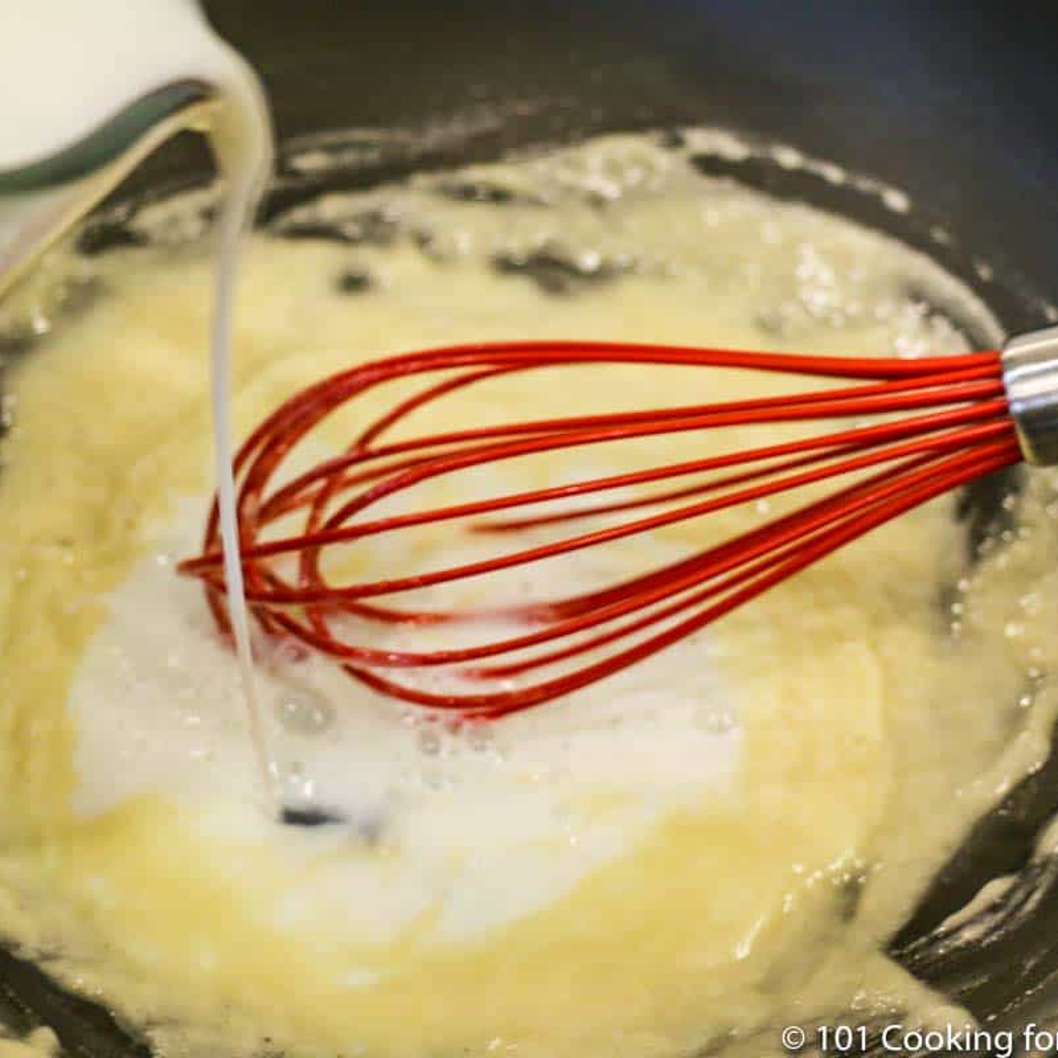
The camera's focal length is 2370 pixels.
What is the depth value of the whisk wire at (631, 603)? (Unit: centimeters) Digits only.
39.1
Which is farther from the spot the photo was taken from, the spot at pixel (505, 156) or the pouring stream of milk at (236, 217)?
spot at pixel (505, 156)
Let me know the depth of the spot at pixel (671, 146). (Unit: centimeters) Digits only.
48.8
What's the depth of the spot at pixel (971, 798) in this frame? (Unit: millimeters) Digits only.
401
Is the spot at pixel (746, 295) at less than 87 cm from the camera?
Yes.
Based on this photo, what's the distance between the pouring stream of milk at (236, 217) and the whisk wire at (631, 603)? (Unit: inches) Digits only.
4.1
